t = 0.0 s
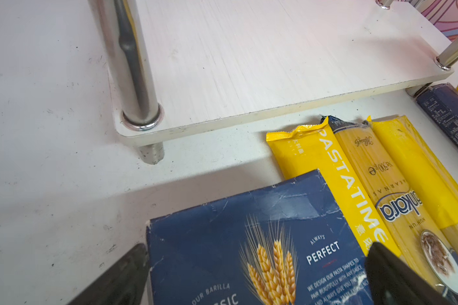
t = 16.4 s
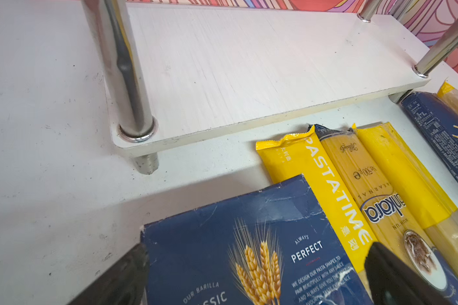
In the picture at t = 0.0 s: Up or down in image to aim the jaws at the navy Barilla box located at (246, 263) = down
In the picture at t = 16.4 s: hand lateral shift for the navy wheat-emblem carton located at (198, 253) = left: 39 millimeters
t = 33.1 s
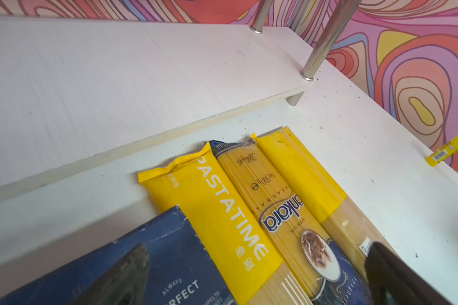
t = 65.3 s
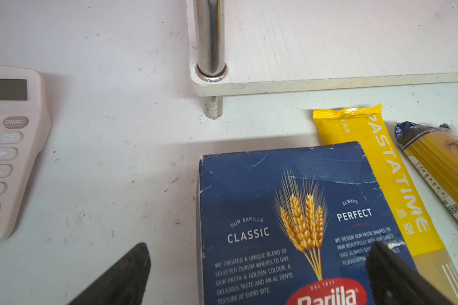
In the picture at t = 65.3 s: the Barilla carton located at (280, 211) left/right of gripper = right
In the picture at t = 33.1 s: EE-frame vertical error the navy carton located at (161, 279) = down: 61 millimeters
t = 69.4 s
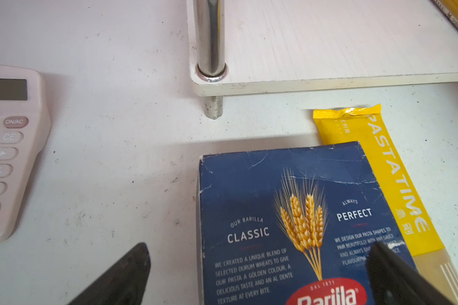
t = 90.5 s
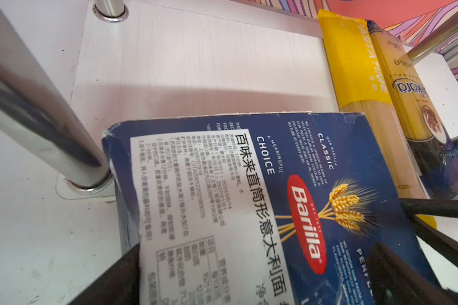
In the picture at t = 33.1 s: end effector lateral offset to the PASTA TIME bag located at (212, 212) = left: 45 millimeters
